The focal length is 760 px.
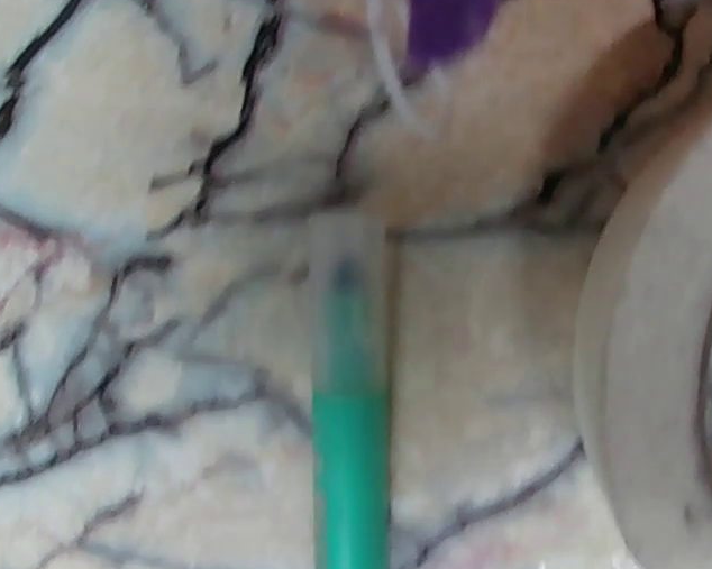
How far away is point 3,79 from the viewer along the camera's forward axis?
17.1cm

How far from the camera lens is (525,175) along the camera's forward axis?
151mm

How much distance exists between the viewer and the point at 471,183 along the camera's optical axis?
15.3cm

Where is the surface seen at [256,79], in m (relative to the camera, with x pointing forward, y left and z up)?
(0.159, 0.022, 0.044)

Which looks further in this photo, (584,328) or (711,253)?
(584,328)

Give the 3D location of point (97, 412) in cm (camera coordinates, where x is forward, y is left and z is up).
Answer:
(17.2, 6.1, -3.2)

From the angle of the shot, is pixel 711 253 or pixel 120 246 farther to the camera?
pixel 120 246

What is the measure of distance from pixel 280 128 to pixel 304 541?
9.2 cm

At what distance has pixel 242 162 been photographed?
16.1 centimetres

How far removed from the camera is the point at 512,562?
0.157 metres

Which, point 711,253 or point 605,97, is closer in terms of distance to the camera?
point 711,253

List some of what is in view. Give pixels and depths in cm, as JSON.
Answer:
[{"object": "green pen", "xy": [350, 462], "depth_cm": 14.9}]

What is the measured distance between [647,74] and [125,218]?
119mm

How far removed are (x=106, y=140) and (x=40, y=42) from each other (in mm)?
33

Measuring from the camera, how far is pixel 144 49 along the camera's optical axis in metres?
0.163

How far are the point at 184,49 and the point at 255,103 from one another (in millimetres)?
22

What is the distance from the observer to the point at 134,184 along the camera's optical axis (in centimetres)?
16.6

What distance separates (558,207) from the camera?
0.150m
